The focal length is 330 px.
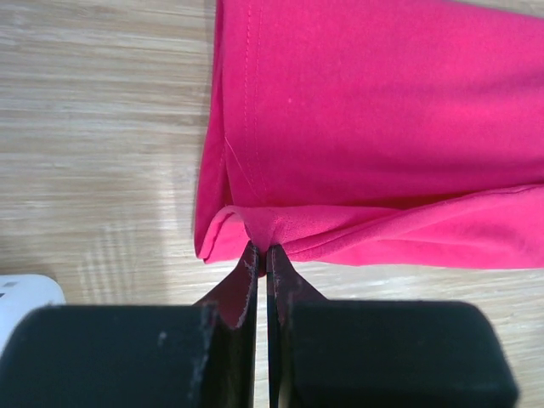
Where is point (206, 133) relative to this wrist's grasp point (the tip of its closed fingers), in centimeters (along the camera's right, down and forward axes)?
(-3.6, -6.0, 4.6)

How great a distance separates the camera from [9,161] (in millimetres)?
178

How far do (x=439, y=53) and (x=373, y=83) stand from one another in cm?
4.6

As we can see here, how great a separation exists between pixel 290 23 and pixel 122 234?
0.161 metres

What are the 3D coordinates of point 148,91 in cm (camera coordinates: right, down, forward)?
(-6.7, -6.1, 17.8)

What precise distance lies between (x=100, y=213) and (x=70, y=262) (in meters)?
0.041

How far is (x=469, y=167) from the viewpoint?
0.817 feet

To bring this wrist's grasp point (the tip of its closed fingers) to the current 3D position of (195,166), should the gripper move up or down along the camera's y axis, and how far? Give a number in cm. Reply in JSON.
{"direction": "up", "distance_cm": 4.2}

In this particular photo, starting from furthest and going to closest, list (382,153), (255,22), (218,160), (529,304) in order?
(529,304) → (382,153) → (218,160) → (255,22)

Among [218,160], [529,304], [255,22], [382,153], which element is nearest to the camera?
[255,22]

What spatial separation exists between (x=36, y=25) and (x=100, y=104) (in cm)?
4.2

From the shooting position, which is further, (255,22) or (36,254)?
(36,254)

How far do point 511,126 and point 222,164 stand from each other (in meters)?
0.212

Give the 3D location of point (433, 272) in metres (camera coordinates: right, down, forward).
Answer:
(0.147, 0.061, 0.302)

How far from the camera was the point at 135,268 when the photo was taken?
22.7cm

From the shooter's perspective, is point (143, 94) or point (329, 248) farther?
point (329, 248)

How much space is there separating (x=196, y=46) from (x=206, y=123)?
4.1 centimetres

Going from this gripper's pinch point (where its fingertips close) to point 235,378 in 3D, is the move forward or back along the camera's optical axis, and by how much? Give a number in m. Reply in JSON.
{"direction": "back", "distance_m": 0.096}

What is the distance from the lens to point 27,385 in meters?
0.028

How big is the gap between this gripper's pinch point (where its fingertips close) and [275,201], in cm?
7.6

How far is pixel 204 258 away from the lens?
0.231m

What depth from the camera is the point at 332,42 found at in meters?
0.188

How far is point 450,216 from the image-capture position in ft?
0.840

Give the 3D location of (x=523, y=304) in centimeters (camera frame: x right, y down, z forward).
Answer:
(27.5, 10.9, 36.2)

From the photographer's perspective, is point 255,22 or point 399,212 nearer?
point 255,22

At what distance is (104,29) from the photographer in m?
0.161

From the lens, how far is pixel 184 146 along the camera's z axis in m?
0.196
